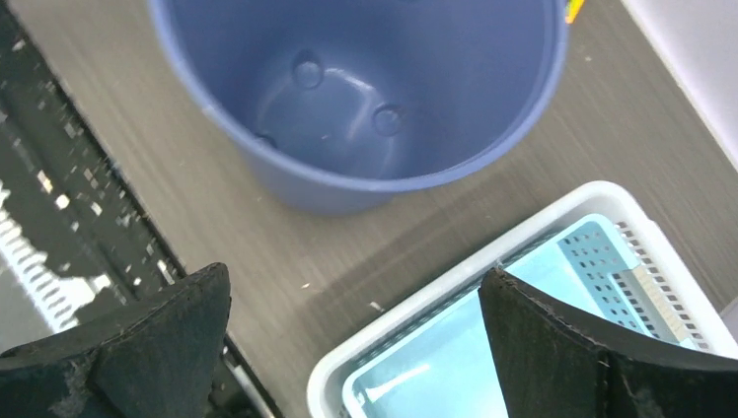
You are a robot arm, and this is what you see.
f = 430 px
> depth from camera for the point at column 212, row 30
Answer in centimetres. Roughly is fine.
About 34 cm.
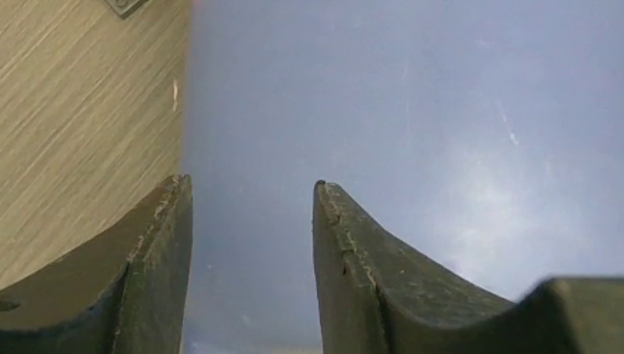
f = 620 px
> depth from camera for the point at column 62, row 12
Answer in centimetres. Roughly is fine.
About 47 cm.
